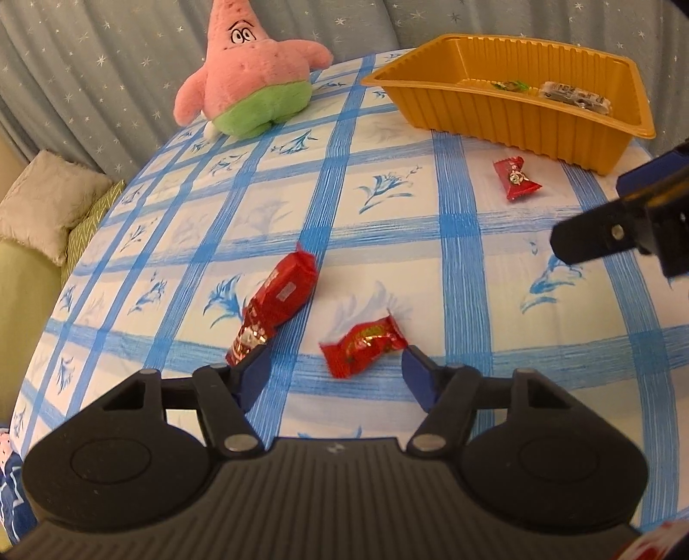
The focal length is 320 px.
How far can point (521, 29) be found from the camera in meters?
0.460

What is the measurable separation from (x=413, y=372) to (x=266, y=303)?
109mm

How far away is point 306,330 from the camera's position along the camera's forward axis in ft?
0.676

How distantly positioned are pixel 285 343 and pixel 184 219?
246 mm

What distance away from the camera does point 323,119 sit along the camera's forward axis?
39.9 centimetres

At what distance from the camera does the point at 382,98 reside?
38.7 cm

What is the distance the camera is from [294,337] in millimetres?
205

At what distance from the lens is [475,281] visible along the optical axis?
0.185m

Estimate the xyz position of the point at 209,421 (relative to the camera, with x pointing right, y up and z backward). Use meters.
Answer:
(-0.030, -0.036, -0.067)

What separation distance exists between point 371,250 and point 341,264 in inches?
0.93

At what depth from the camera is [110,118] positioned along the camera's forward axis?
815 millimetres

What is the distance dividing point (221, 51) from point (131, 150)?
2.747ft

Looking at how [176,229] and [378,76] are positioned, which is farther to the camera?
[176,229]

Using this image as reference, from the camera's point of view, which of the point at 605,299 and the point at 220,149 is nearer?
the point at 605,299

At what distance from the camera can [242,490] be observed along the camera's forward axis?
46 millimetres

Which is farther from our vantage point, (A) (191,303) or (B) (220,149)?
(B) (220,149)

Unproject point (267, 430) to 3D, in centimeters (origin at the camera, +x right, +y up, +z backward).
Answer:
(-4.0, -9.2, -17.0)
